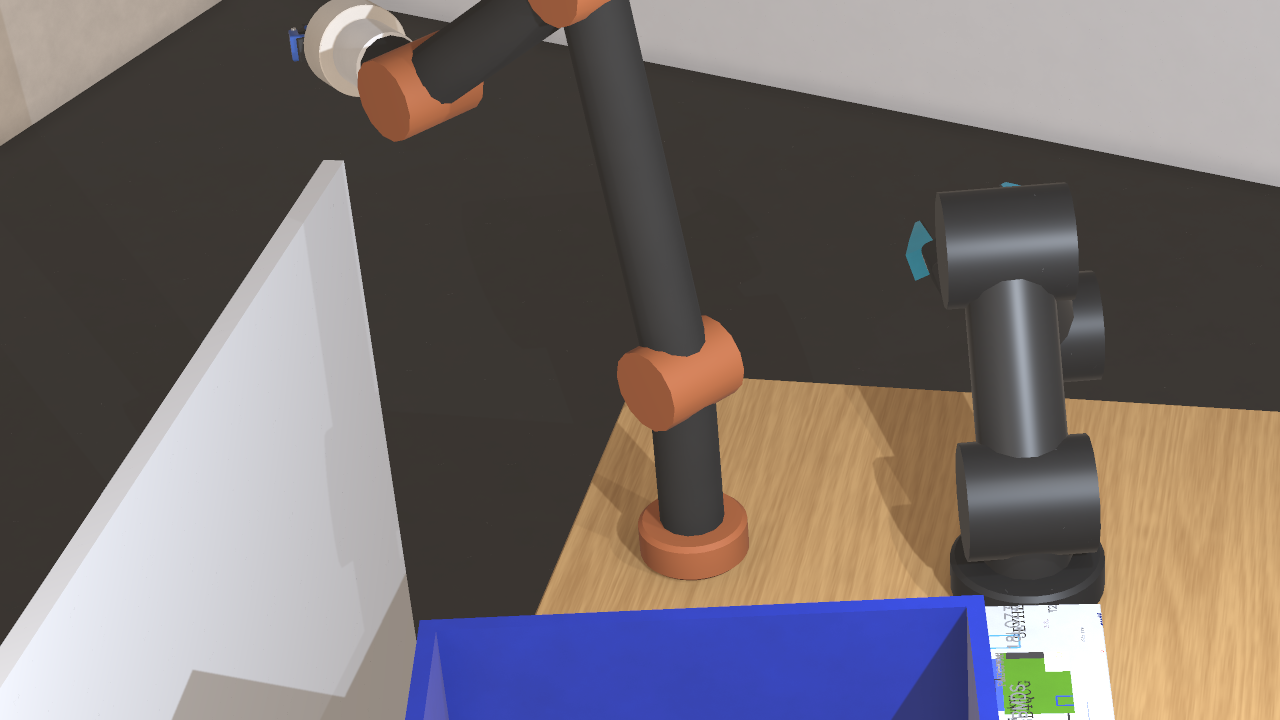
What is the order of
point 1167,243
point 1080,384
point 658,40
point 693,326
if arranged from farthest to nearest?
point 658,40
point 1167,243
point 1080,384
point 693,326

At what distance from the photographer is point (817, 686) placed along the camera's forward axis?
202.1 centimetres

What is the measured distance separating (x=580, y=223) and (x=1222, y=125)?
3.355ft

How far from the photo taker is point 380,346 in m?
4.242

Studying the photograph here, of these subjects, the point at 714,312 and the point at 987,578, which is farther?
the point at 714,312

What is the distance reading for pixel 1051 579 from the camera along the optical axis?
2301 mm

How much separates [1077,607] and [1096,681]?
3.65 inches

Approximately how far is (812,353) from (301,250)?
1686 millimetres

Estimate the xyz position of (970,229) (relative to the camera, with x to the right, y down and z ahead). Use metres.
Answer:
(0.265, -0.105, 2.269)

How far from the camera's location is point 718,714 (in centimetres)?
203.7

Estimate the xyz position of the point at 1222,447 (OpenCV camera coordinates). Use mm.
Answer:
(515, 77, 2500)

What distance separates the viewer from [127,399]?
13.684ft

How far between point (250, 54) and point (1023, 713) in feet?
10.706

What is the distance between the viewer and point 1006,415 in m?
2.274

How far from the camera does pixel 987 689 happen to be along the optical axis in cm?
190.2

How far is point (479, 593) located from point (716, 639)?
172.6cm

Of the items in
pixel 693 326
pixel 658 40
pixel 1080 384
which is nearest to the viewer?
pixel 693 326

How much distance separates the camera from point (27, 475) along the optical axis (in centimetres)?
402.1

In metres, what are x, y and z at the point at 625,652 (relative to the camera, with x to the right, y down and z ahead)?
(-0.010, 0.208, 2.009)

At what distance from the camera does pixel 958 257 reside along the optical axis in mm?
2268

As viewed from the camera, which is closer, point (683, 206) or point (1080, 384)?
point (1080, 384)

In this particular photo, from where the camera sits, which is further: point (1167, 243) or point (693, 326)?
point (1167, 243)

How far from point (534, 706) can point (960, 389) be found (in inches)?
81.32
